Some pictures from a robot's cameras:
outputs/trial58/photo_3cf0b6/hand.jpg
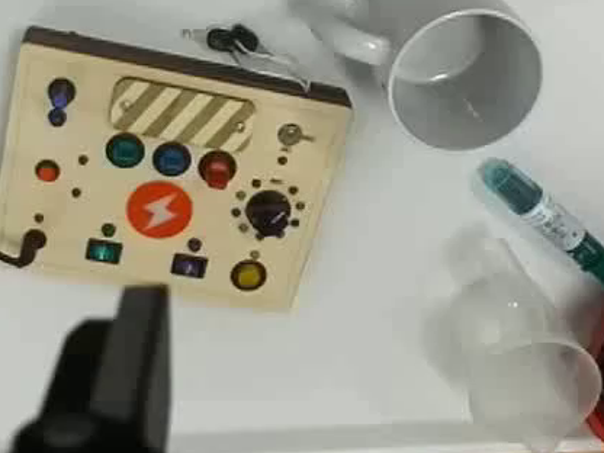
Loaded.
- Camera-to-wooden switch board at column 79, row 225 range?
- Approx. 0.644 m
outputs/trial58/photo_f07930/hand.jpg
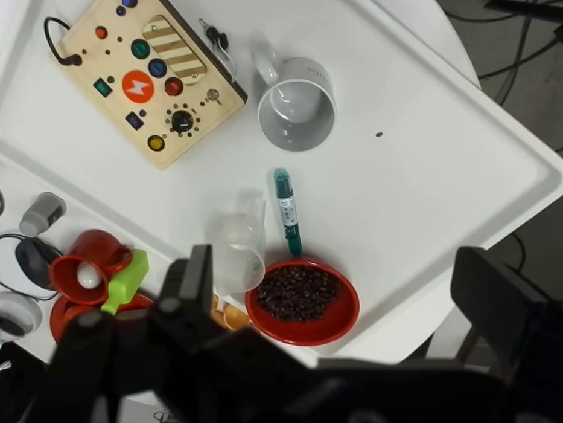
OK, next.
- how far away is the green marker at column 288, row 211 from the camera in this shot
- Approx. 0.595 m
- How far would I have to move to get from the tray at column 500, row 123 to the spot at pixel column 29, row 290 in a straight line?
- Approx. 0.772 m
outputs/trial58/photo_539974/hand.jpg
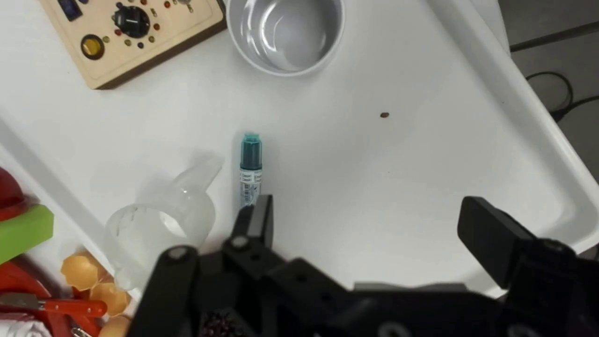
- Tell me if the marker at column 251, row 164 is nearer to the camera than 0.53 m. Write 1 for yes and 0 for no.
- 1
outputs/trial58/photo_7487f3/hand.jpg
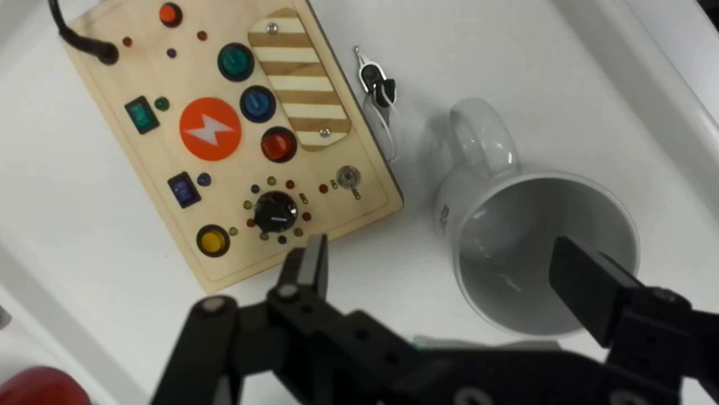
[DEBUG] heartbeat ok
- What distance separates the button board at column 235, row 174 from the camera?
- Approx. 0.265 m
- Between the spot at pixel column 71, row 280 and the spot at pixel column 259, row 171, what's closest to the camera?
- The spot at pixel column 259, row 171
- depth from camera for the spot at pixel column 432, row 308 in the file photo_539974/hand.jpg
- Approx. 0.089 m
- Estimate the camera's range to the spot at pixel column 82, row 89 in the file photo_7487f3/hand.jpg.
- Approx. 0.293 m
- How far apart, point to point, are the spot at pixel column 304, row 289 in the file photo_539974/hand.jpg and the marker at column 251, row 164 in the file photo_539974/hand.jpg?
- Approx. 0.257 m
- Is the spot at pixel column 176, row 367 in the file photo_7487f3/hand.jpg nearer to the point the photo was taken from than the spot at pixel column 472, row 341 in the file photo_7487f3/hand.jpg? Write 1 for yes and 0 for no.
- 1
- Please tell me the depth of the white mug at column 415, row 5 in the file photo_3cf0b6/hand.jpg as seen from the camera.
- Approx. 0.561 m
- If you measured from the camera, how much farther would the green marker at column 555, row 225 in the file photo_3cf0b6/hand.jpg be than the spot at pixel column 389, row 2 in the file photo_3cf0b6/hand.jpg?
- Approx. 0.097 m
